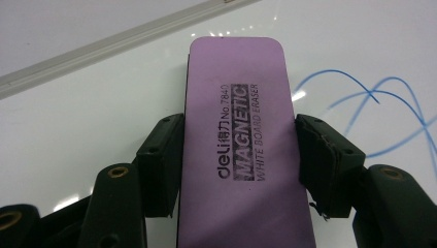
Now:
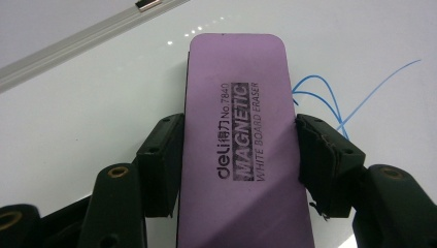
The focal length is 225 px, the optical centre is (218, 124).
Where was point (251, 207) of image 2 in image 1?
moved
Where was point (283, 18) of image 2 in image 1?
[362, 21]
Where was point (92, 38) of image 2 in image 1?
[179, 22]
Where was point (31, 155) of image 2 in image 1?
[124, 119]
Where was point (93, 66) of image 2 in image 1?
[180, 46]
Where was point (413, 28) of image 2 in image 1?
out of view
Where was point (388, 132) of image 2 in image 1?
out of view
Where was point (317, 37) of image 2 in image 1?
[397, 42]
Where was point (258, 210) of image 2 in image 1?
moved
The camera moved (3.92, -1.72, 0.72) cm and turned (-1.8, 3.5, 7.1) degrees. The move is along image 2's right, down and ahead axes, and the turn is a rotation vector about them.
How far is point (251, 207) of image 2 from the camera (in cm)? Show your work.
In image 1: it moved, so can't triangulate
Estimated depth ≈ 7.8 cm
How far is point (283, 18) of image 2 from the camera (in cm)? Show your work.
In image 1: (362, 21)
Lens distortion: small
Without the rotation = (362, 21) rotated by (1.8, -3.5, -7.1) degrees = (332, 0)
Disparity in x = 332 - 283 = 49 px
Pixels from centre = 332 - 218 = 114 px
Depth = (focal length * move right - pixels from centre * move ahead) / disparity = (225 * 3.92 - 114 * 0.72) / 49 = (882 - 82.08) / 49 = 799.92 / 49 = 16.3 cm
